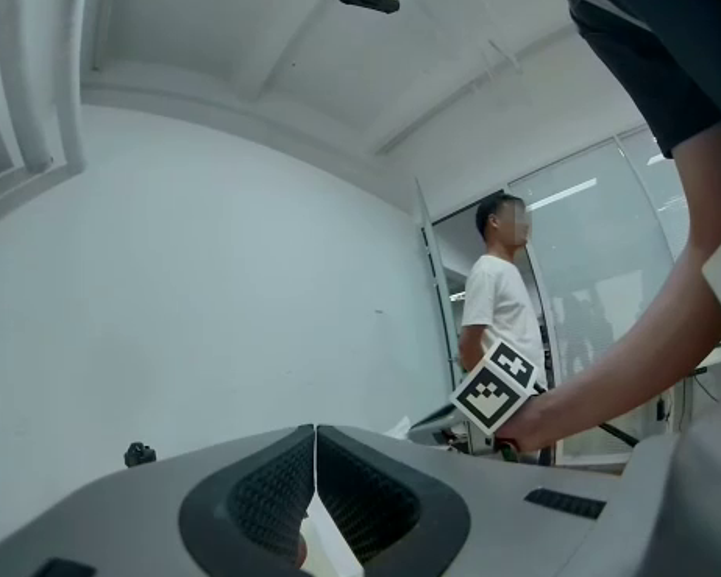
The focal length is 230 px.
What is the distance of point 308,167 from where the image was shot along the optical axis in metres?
1.679

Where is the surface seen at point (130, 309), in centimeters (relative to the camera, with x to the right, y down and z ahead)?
(-87.7, 5.8, 64.4)

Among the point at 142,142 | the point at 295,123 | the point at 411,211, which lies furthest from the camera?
the point at 411,211

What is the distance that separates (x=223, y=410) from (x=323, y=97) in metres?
2.756

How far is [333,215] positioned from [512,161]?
1878 millimetres

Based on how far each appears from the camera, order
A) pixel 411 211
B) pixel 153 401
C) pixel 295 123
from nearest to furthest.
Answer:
1. pixel 153 401
2. pixel 295 123
3. pixel 411 211

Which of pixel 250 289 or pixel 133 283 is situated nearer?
pixel 133 283

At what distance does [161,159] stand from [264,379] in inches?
49.36

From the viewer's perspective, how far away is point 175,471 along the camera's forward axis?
0.048 meters

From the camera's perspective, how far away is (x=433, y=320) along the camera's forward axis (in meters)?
2.380

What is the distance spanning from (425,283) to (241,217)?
1.878m

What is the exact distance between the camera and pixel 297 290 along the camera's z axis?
4.173ft

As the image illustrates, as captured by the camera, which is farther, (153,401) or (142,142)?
(142,142)

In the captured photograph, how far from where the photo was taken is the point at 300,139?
196.5 centimetres

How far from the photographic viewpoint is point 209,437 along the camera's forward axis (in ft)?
2.343

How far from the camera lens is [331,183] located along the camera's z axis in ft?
5.978

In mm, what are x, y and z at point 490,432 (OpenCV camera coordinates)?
(149, 151, 220)

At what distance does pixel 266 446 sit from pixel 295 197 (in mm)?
1602

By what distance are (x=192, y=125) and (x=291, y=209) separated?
2.702ft

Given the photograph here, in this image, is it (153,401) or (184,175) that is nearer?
(153,401)

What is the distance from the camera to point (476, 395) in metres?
0.236

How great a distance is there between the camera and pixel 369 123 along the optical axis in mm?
2501

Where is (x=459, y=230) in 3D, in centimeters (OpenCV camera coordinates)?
(106.0, -62.9, 249.1)
